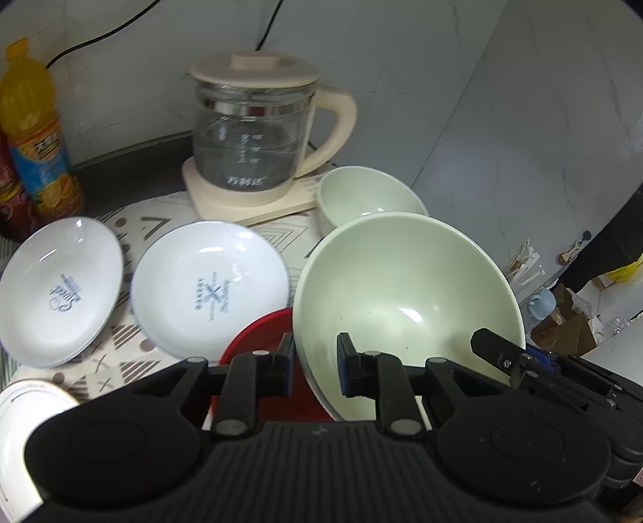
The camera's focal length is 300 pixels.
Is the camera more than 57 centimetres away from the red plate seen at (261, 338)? no
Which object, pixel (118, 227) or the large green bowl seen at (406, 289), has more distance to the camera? pixel (118, 227)
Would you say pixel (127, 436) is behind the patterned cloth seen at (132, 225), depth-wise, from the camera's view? no
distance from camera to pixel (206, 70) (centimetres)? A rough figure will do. ~25 centimetres
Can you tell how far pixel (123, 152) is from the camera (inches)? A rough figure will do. ~14 inches
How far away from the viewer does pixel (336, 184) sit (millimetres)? ~388 millimetres
